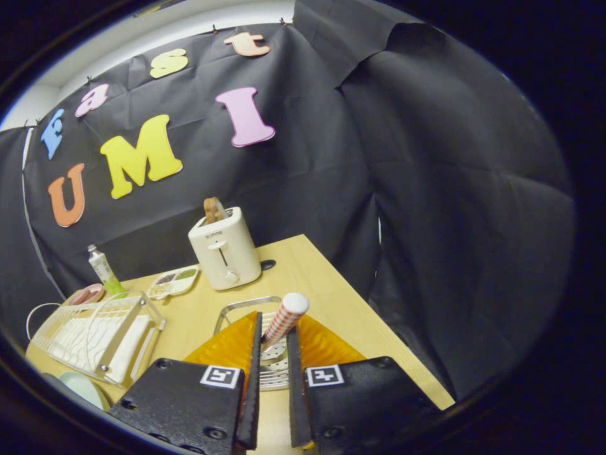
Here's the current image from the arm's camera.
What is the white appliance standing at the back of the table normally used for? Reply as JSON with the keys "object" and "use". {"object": "toaster", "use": "toasting slices of bread"}
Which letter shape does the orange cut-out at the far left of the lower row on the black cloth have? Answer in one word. U
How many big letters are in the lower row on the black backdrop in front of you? Three letters
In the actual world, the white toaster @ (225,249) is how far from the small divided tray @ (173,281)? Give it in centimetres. That's roughly 25.9 cm.
